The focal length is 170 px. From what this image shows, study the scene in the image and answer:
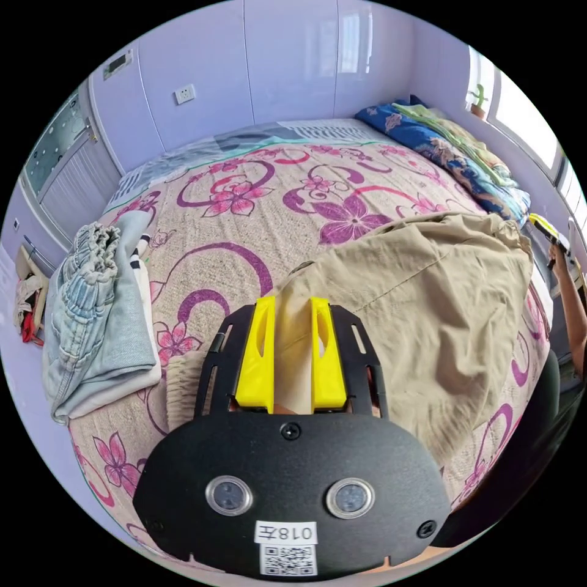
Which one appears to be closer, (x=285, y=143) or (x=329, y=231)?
(x=329, y=231)

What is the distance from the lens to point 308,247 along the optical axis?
0.268 m

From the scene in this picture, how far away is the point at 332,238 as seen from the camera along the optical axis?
278mm

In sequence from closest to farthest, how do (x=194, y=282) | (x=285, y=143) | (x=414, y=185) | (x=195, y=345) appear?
(x=195, y=345), (x=194, y=282), (x=414, y=185), (x=285, y=143)

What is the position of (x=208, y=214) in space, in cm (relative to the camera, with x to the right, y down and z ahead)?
(-17.9, -17.5, 30.4)

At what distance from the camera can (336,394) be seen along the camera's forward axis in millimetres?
64

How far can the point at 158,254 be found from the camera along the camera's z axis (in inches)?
10.48

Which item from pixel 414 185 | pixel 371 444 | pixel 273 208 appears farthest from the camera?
pixel 414 185

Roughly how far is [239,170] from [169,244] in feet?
0.988

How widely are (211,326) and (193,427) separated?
7.22 inches

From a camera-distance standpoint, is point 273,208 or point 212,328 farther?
point 273,208

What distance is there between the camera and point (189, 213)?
0.310 meters

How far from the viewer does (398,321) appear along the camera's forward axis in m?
0.198

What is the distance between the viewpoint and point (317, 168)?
0.383m

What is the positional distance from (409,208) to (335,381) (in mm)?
442

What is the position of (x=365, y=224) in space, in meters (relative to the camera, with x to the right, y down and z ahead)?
(0.132, -0.142, 0.293)

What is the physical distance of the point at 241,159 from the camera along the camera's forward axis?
17.30 inches

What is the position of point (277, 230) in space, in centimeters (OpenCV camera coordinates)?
(-3.0, -11.8, 28.0)

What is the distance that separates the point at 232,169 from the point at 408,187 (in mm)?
523

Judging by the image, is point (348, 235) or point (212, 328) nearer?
point (212, 328)

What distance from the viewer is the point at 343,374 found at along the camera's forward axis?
0.234ft

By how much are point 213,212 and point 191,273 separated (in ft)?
0.496

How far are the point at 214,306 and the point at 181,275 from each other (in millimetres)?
91
